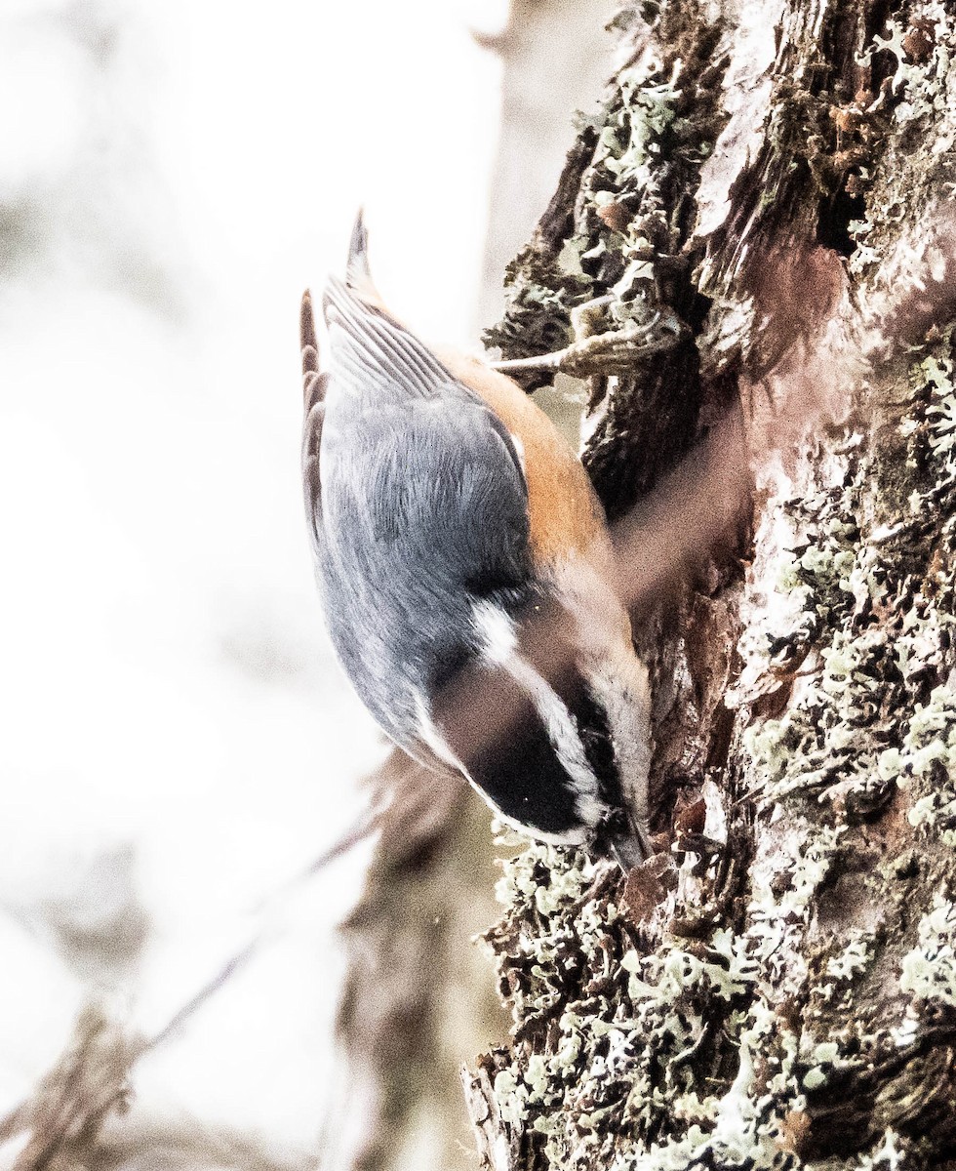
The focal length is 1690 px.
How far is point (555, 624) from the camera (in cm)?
25.6
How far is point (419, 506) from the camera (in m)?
0.27
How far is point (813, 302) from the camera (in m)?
0.23
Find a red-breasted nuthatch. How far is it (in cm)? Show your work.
Location: (469, 576)
Endpoints: (329, 281), (623, 867)
Size in the image = √((623 − 329)² + (867 − 281)²) = 656 px
True size ≈ 10.2 cm
Depth = focal length × true size / size in the image = 1690 × 10.2 / 656 = 26.3 cm
